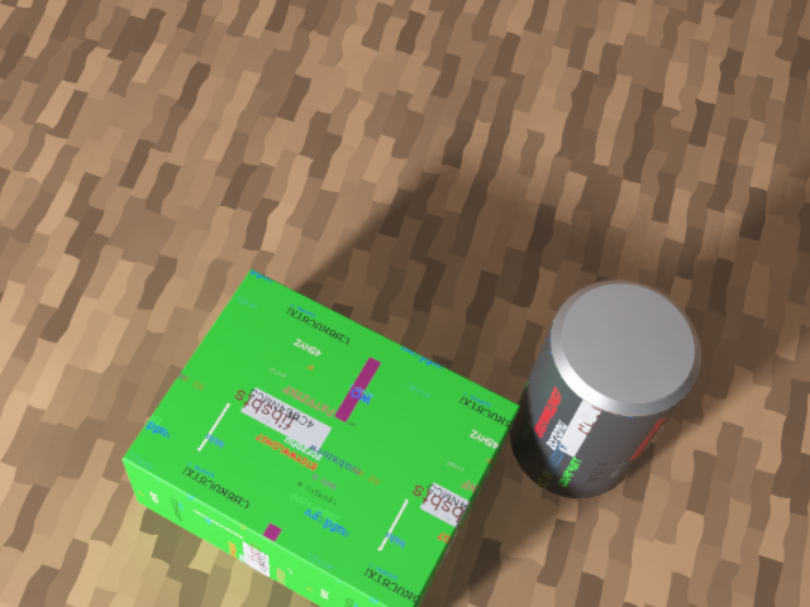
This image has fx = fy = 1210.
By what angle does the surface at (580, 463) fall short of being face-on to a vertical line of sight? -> 90 degrees.
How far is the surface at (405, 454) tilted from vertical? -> 90 degrees.
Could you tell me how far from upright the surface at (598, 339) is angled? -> 90 degrees.
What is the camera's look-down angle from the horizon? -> 62 degrees.
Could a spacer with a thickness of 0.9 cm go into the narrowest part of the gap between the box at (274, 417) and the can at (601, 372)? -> No.
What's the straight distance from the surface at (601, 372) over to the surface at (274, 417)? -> 15.3 cm.
